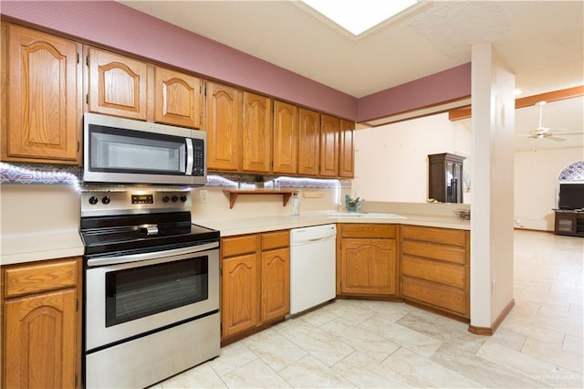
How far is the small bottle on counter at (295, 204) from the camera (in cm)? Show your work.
Edge pixels: (295, 193), (295, 215)
Physical size ≈ 25.8 cm
Size in pixels = 215 - 193 = 22 px
Focal length ≈ 280 px
Distance from the camera = focal length * physical size / size in pixels = 280 * 25.8 / 22 = 328.4 cm
